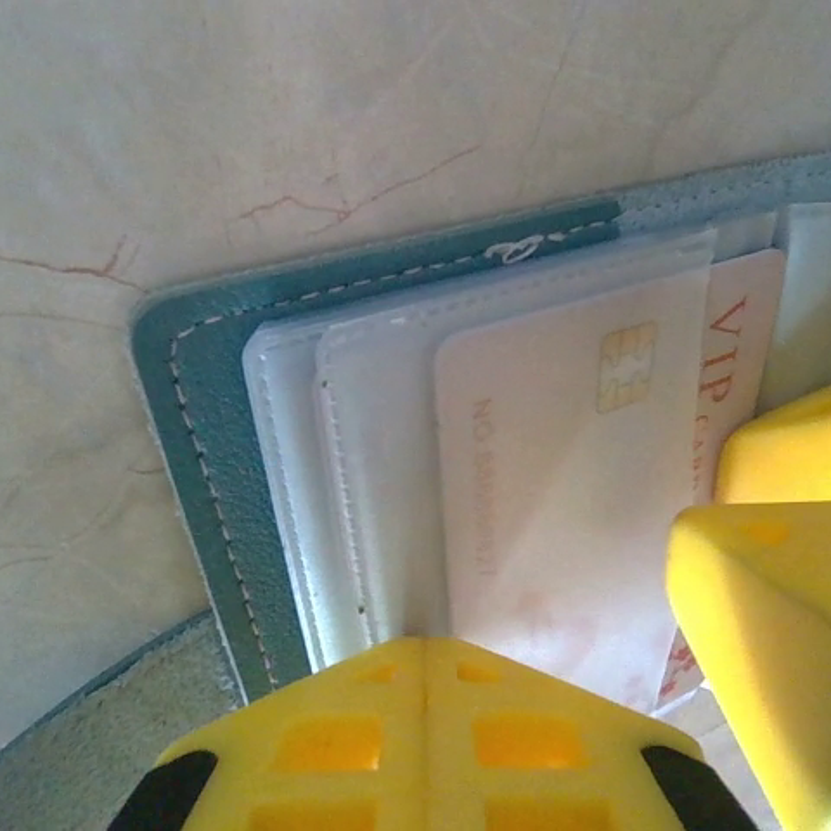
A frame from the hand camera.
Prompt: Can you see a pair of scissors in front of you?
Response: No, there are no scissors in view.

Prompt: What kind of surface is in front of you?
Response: It is a pale, marble-like surface with thin reddish-brown veins.

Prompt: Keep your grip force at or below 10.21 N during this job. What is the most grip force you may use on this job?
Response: 10.21 N

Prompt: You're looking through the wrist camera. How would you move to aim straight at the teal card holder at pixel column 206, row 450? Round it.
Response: 2 cm left and 4 cm up should do it.

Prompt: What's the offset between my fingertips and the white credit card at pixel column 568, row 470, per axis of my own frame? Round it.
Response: Estimate: 2 cm right, 3 cm up and 1 cm forward.

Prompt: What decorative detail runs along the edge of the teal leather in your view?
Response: A line of pale stitching

